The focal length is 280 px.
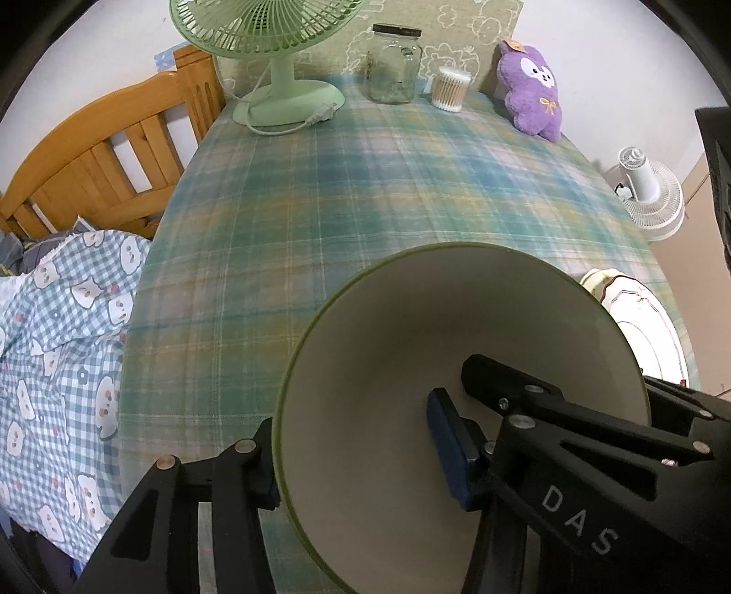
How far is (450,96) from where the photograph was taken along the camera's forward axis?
1.098ft

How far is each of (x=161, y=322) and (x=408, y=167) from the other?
273 mm

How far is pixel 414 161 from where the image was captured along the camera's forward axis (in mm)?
272

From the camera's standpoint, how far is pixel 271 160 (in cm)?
25.7

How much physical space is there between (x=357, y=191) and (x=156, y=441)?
0.261m

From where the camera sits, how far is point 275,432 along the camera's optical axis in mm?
66

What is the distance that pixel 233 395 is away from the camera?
156 millimetres

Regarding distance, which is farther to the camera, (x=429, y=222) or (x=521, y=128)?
(x=521, y=128)

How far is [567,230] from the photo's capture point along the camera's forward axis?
0.254 m

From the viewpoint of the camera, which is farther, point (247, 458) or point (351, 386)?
point (351, 386)

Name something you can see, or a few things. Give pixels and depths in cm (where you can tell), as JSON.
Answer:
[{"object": "green-rimmed cream bowl", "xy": [411, 366], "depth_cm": 11.4}, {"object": "purple plush toy", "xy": [535, 87]}, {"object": "green desk fan", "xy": [283, 82]}, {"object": "glass jar", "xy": [395, 64]}, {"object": "white fan", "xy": [649, 192]}]

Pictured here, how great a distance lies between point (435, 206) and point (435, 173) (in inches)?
2.27

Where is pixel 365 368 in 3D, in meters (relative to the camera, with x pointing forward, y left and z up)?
(0.101, 0.001, -0.018)

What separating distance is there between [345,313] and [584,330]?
9.4 centimetres

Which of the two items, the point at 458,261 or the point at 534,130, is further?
the point at 534,130

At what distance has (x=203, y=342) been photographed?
0.168m

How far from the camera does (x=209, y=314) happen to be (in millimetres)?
177

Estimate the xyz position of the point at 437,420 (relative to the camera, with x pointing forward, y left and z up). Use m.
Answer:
(0.100, -0.027, -0.039)
